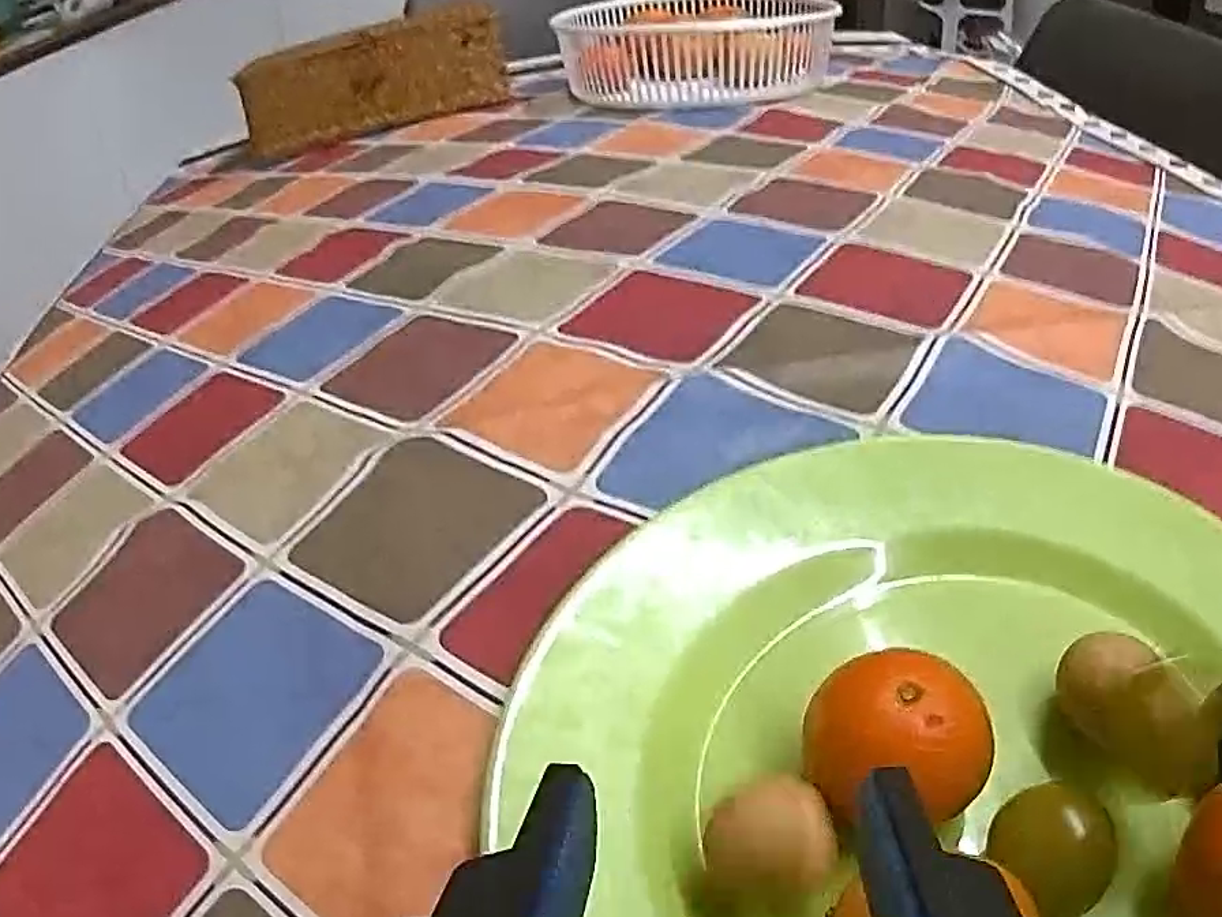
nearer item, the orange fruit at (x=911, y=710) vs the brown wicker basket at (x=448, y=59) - the orange fruit
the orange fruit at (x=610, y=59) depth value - 23.5 inches
